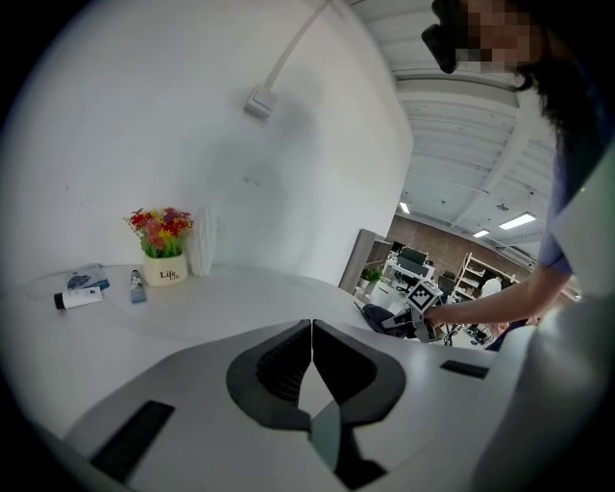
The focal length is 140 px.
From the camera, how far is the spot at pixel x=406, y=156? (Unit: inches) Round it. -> 57 in
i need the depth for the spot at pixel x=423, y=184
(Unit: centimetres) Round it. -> 265 cm
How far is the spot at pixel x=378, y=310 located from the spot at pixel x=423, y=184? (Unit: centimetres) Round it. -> 362 cm
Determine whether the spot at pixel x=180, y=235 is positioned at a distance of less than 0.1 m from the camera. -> no
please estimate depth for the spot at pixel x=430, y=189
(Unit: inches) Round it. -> 105 in
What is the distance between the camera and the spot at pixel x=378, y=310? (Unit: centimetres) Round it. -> 44 cm
